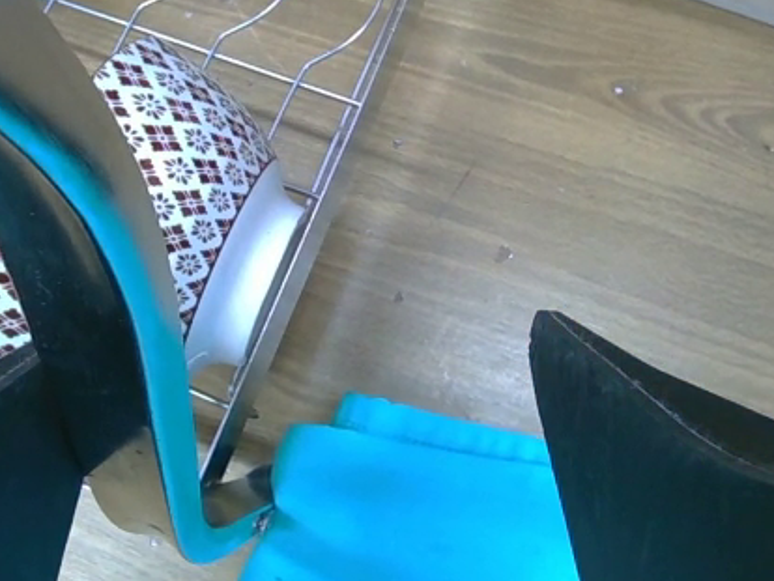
Would you need to slide right to line up with the teal cloth @ (410, 555)? Return a boolean. True
Give me the depth of the teal cloth @ (410, 555). Round it. 24 centimeters.
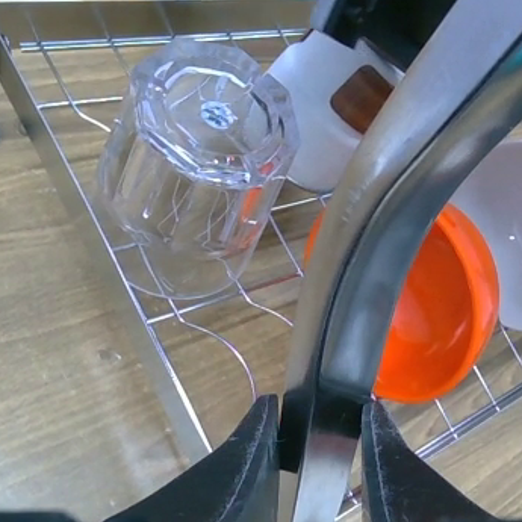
Would you need to slide right to line up with the orange bowl @ (445, 315)? Return a boolean. True
Give me the depth of the orange bowl @ (445, 315). Round it. 29 centimeters.
